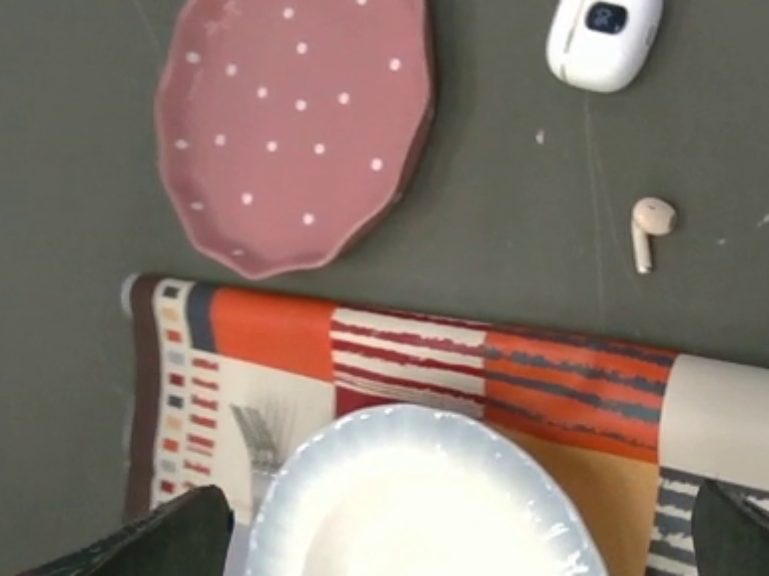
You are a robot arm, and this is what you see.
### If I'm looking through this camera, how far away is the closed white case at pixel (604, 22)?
0.329m, roughly.

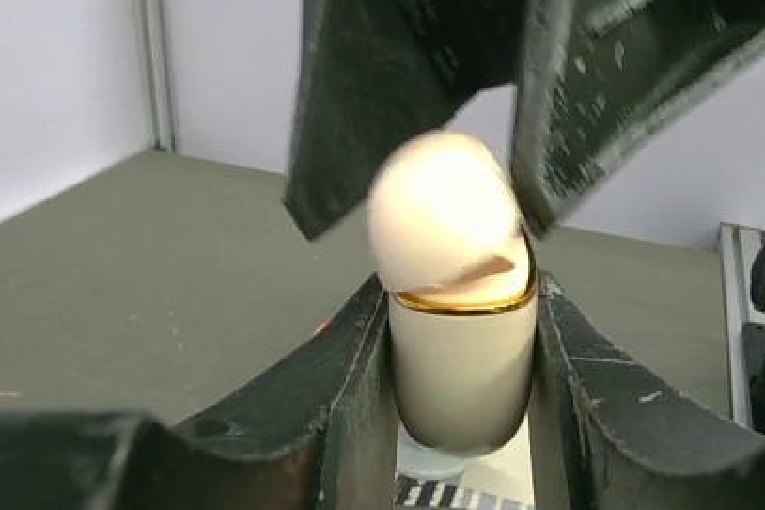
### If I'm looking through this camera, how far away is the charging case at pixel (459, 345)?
0.110m, roughly.

